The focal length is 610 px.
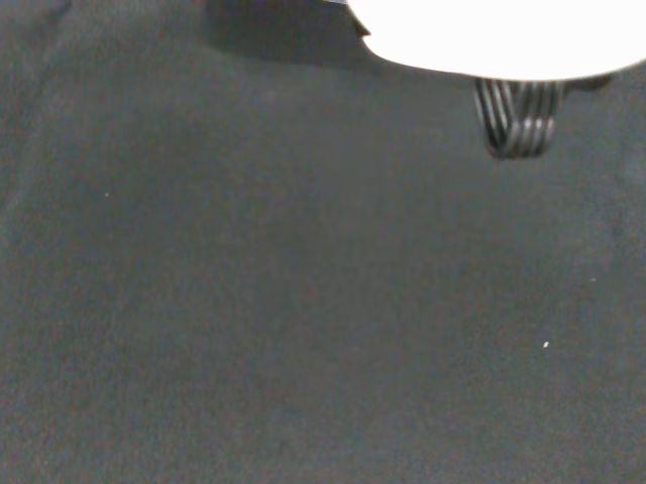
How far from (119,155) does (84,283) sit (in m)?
0.053

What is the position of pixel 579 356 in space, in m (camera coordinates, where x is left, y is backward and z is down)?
(-0.091, -0.223, 0.041)

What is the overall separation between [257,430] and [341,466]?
1.28 inches

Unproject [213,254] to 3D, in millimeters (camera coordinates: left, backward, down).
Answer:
(43, -238, 5)

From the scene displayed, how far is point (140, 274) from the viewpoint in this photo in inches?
9.38

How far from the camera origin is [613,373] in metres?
0.222

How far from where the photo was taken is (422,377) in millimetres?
225

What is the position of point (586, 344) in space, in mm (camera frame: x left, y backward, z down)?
(-94, -224, 37)

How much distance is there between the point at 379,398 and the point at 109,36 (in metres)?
0.184

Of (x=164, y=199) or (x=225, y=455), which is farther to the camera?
(x=164, y=199)

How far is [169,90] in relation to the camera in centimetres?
25.4

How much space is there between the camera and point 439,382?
0.735 ft

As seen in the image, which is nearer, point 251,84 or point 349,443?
point 349,443

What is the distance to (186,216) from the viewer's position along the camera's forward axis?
0.795 feet

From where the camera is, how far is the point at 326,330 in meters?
0.230

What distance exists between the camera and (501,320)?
0.746 ft

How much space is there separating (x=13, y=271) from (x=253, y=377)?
10.3cm

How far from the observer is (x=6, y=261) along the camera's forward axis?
0.242 m

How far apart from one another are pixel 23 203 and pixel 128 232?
0.045 metres

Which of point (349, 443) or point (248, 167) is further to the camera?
point (248, 167)

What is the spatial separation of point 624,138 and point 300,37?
0.438ft
